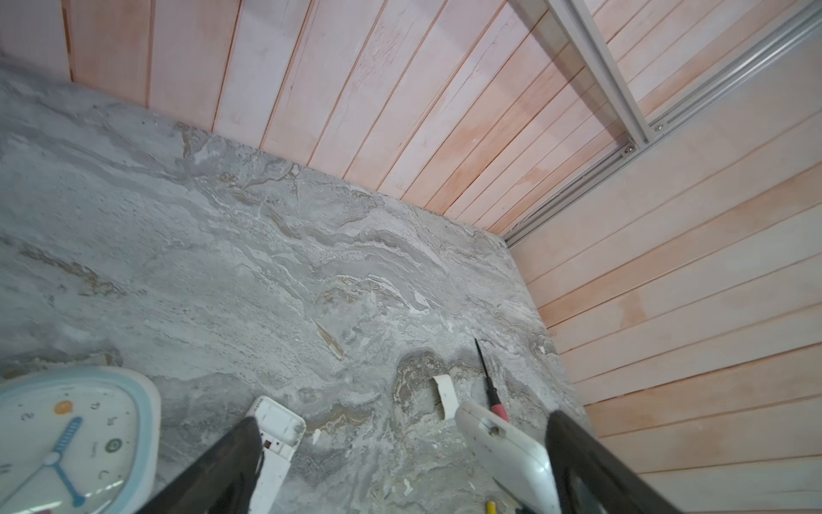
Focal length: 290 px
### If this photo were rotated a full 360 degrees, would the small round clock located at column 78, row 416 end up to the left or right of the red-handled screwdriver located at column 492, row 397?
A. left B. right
A

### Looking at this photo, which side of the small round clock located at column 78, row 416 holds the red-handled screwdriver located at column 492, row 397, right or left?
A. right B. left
A

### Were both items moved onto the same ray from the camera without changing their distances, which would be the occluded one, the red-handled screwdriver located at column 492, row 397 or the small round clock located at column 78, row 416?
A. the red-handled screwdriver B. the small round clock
A

